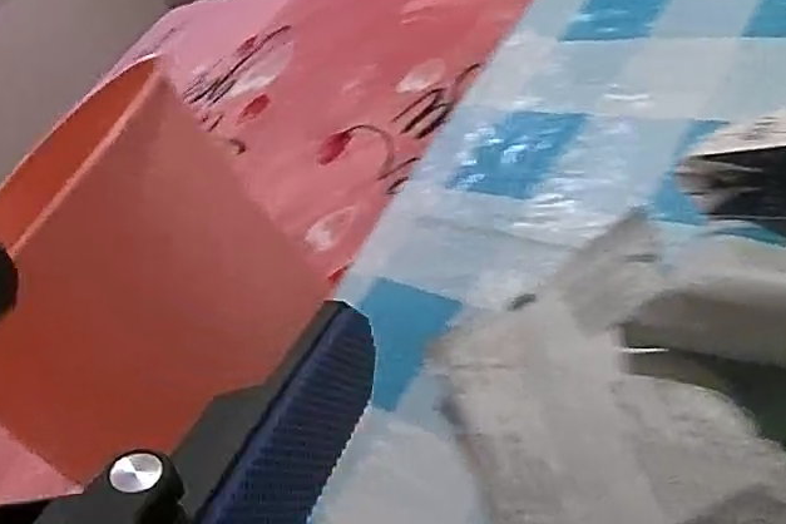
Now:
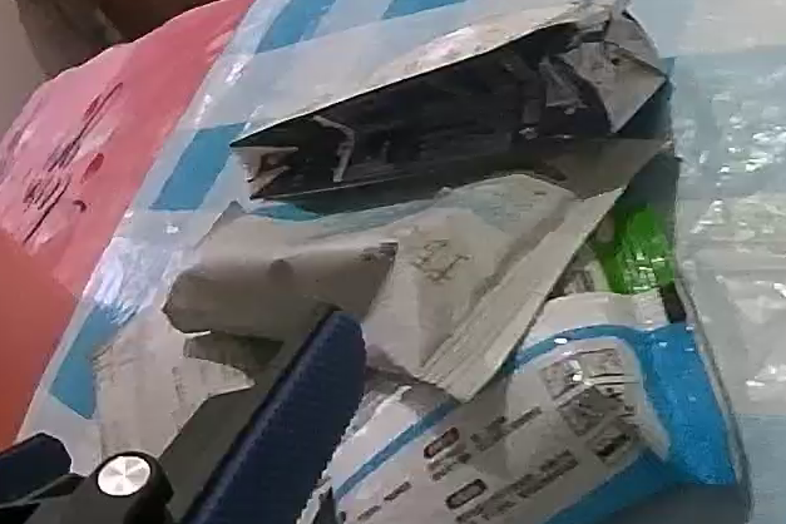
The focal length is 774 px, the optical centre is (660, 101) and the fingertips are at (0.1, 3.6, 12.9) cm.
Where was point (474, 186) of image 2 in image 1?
out of view
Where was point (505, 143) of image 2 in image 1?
out of view
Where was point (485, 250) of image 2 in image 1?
out of view
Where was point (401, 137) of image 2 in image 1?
out of view
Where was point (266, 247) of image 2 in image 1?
out of view
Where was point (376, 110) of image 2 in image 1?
out of view
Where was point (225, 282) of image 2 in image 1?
[747, 306]
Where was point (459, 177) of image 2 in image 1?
out of view
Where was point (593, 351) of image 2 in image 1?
out of view
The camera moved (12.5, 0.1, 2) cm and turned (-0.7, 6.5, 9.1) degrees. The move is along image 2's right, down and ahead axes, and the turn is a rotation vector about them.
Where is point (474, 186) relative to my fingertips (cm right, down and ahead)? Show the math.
Same point in image 1: out of view, so can't triangulate
Depth ≈ 19.4 cm
Right of the camera ≈ -4.8 cm
Down from the camera ≈ 2.2 cm
Offset = (right, down, depth) - fingertips = (-4.8, 2.2, 19.4) - (0.1, 3.6, 12.9) = (-4.9, -1.4, 6.5) cm
Between the fingers? no
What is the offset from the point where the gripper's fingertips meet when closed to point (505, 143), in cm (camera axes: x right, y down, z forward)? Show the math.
Same point in image 1: out of view, so can't triangulate
Depth ≈ 19.4 cm
Right of the camera = (x - centre x) × depth / focal length = (505 - 660) × 19.4 / 774 = -3.9 cm
Down from the camera = (y - centre y) × depth / focal length = (143 - 101) × 19.4 / 774 = 1.1 cm
Offset = (right, down, depth) - fingertips = (-3.9, 1.1, 19.4) - (0.1, 3.6, 12.9) = (-4.0, -2.5, 6.5) cm
Between the fingers? no
